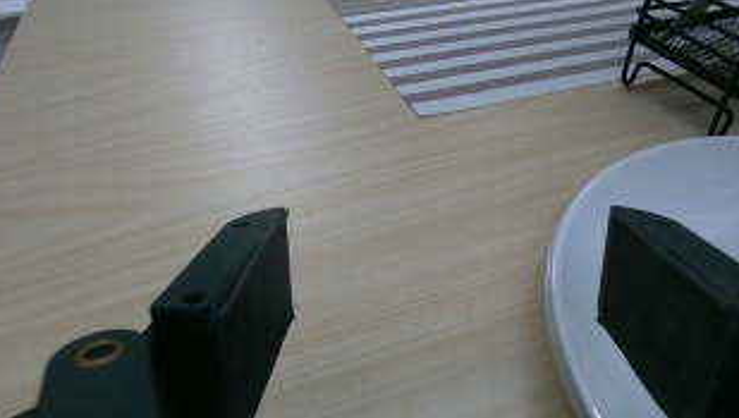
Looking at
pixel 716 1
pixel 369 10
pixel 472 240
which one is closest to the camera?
pixel 472 240

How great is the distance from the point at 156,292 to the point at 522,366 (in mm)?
128

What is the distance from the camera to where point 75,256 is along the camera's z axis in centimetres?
20.4

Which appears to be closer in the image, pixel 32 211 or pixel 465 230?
pixel 465 230

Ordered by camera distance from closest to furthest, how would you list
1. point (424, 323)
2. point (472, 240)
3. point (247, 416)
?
point (247, 416)
point (424, 323)
point (472, 240)

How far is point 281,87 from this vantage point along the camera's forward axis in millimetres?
302

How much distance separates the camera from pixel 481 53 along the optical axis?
32.7 cm

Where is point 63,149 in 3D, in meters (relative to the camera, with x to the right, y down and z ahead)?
(-0.147, -0.029, 0.261)

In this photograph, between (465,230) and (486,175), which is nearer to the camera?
(465,230)

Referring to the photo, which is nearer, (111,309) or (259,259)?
(259,259)

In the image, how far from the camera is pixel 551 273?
157mm

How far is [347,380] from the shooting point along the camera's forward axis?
0.518 feet

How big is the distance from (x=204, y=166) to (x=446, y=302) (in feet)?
0.436

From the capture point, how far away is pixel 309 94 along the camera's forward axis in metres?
0.295

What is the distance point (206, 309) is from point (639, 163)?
0.182 metres

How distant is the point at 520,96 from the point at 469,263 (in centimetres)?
13.3

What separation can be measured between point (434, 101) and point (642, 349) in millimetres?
215

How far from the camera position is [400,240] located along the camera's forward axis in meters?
0.203

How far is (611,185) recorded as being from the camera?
187mm

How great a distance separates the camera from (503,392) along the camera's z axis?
0.152 metres

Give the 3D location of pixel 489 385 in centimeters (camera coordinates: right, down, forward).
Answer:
(3.6, 5.3, 15.4)

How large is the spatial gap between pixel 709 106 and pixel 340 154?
0.666 feet

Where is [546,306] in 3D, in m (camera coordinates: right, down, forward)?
(0.054, 0.030, 0.153)
